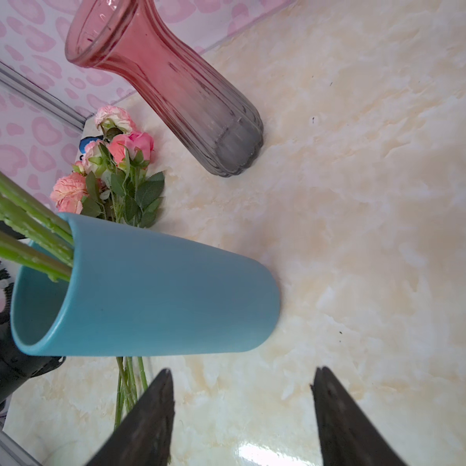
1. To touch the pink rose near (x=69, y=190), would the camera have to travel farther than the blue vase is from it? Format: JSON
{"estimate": "yes"}
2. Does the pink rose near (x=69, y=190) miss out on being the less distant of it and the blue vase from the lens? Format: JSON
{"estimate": "yes"}
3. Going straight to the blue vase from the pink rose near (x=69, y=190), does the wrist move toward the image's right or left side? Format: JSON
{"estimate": "right"}
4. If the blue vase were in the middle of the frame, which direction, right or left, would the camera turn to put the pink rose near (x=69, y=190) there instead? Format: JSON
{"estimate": "left"}
